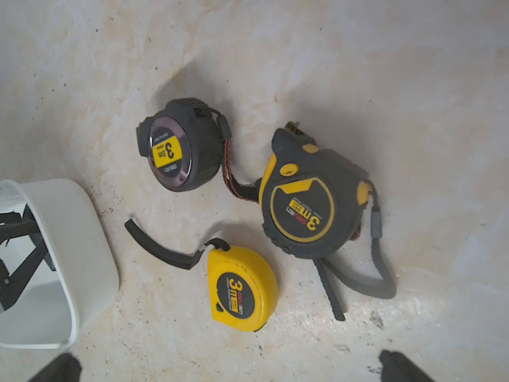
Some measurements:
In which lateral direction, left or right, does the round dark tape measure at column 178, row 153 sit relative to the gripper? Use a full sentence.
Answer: From the hand's current position, the round dark tape measure at column 178, row 153 is to the left.
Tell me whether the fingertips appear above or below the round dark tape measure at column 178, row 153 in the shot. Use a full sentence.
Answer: The fingertips appear below the round dark tape measure at column 178, row 153 in the shot.
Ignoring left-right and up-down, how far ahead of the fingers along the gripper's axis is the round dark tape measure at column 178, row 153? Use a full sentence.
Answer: Projected onto the approach axis, the distance from the fingertips to the round dark tape measure at column 178, row 153 comes to 0.138 m.
